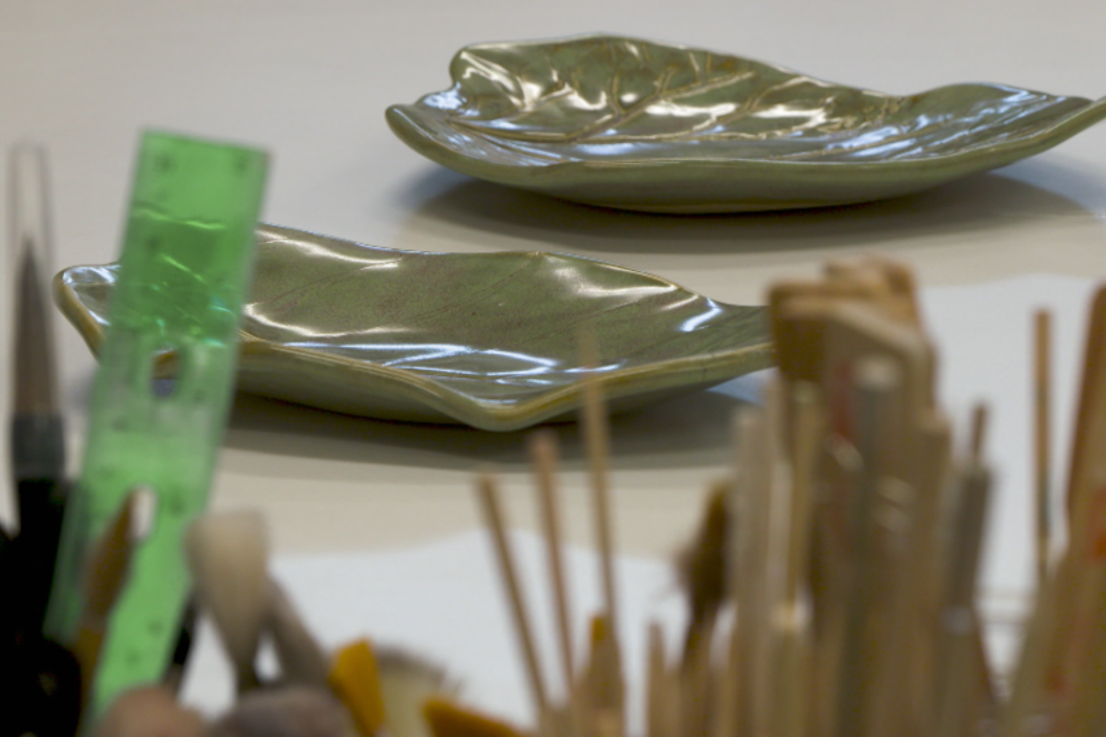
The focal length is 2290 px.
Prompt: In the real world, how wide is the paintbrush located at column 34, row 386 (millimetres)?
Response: 10 millimetres

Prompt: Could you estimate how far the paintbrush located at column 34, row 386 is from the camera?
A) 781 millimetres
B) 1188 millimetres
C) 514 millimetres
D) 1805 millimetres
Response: C)

